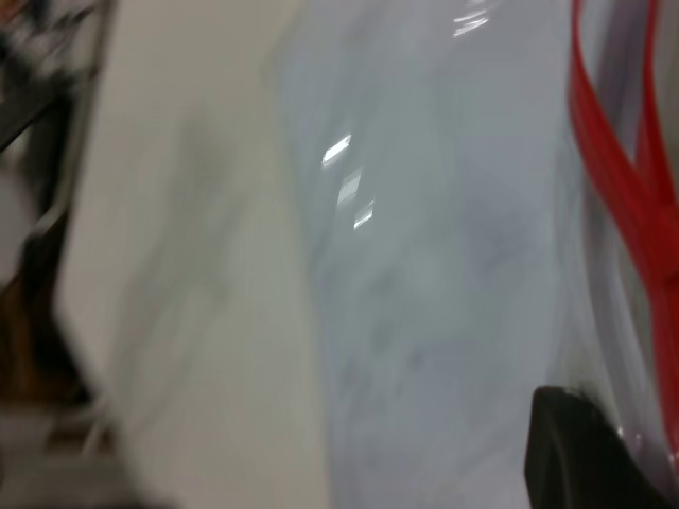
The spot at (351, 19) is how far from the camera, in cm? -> Estimated at 30.3 cm.
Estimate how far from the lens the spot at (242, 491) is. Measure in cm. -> It's roughly 35.5 cm from the lens.
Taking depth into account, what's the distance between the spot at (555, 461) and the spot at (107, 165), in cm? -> It's about 58.8 cm.
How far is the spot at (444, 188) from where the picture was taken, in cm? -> Approximately 24.8 cm.
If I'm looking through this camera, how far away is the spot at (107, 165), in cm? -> Its depth is about 61.9 cm.
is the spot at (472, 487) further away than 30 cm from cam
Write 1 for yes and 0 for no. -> 0
